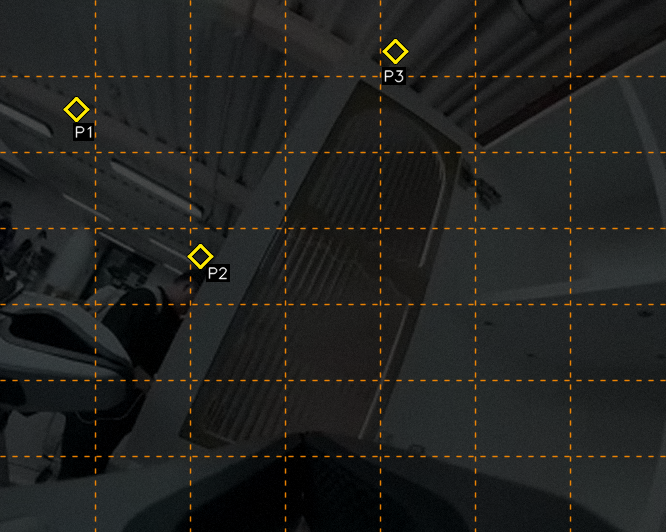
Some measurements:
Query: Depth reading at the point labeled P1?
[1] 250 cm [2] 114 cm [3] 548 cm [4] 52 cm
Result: 1
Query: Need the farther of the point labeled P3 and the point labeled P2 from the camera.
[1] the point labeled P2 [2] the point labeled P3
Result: 1
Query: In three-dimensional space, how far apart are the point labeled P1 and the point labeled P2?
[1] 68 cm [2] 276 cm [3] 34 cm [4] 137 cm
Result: 2
